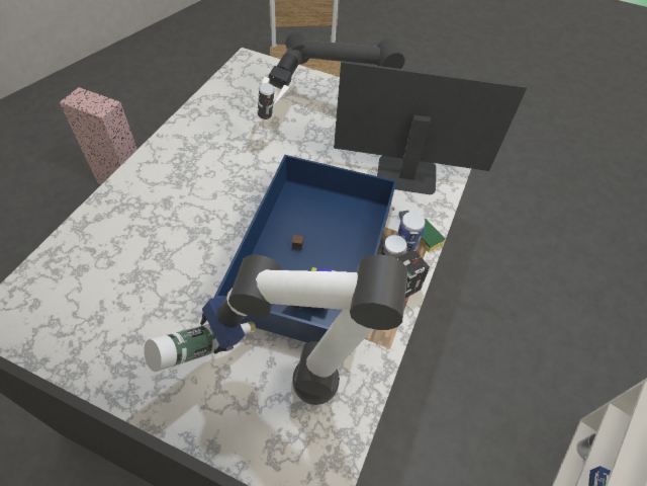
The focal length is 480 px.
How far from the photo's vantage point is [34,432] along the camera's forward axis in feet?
6.650

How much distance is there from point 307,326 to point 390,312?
50.0 cm

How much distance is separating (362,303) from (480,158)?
3.468 ft

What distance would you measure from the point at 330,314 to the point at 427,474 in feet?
3.400

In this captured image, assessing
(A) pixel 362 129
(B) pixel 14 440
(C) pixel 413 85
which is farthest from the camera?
(B) pixel 14 440

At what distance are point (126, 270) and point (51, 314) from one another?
0.239 metres

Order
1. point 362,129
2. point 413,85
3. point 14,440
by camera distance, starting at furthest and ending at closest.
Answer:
point 14,440, point 362,129, point 413,85

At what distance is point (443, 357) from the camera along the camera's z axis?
7.600 feet

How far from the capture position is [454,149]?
166.0 centimetres

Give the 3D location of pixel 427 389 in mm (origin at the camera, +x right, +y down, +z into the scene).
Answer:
(483, 681, 2219)

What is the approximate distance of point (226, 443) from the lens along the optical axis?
3.936ft

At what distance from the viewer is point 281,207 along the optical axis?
1.672 meters

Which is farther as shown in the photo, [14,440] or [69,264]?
[14,440]

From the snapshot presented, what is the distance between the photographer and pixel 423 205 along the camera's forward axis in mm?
1712

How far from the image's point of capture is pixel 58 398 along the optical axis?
3.127 feet

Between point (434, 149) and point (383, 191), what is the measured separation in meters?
0.236

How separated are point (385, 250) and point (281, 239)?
1.169ft

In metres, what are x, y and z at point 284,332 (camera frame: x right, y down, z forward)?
(-0.111, 0.256, 1.363)

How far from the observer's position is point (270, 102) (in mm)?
1645

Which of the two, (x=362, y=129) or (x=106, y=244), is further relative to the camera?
(x=362, y=129)

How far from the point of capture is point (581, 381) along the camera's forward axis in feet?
7.474

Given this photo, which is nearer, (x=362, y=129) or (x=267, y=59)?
(x=362, y=129)

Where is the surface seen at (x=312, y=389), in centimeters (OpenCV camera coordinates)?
(-2.7, 37.0, 120.4)
